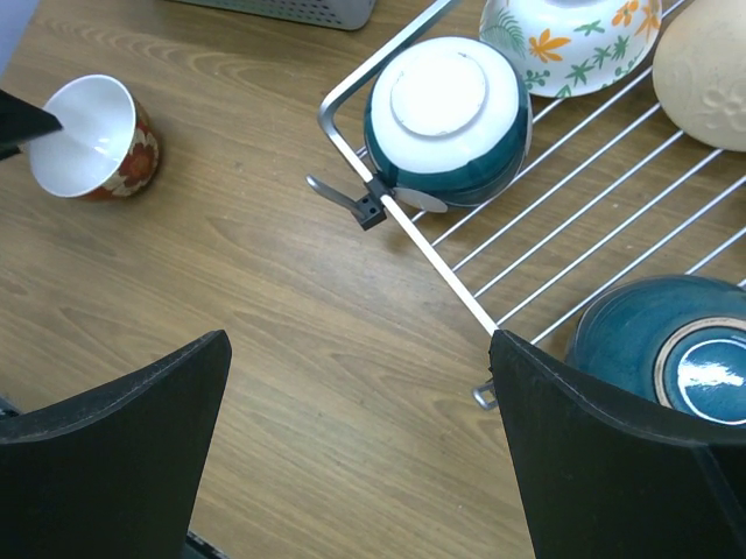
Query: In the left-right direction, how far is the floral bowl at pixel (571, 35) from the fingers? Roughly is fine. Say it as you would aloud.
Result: Right by thirteen centimetres
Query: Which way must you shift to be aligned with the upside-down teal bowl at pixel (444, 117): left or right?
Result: Right
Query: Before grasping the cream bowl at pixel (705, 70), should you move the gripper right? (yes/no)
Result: Yes
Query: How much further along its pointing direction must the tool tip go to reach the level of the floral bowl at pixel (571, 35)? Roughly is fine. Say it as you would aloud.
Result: Twenty-two centimetres
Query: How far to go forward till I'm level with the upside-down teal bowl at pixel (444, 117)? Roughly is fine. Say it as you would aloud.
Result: Seventeen centimetres
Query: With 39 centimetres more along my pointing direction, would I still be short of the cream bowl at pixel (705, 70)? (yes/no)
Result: No
